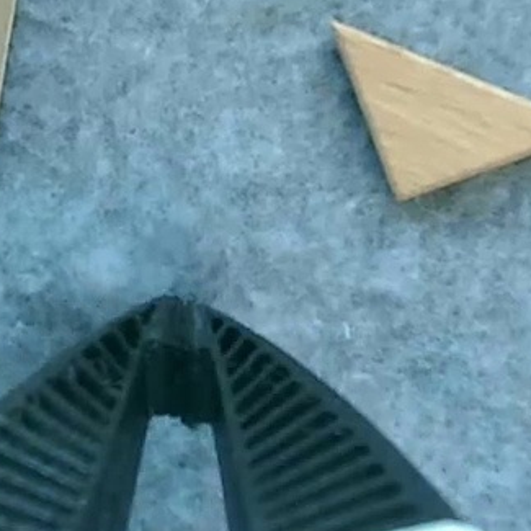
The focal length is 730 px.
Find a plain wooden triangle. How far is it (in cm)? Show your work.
Position in the image: (445, 111)
Opposite edges: (414, 197), (465, 73)
Span in the image = √((465 - 414)² + (197 - 73)²) = 134 px
Physical span ≈ 2.3 cm
Depth = focal length × physical span / span in the image = 730 × 2.3 / 134 = 12.5 cm
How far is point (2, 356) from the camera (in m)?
0.14
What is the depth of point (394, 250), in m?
0.13
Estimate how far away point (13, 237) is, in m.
0.14
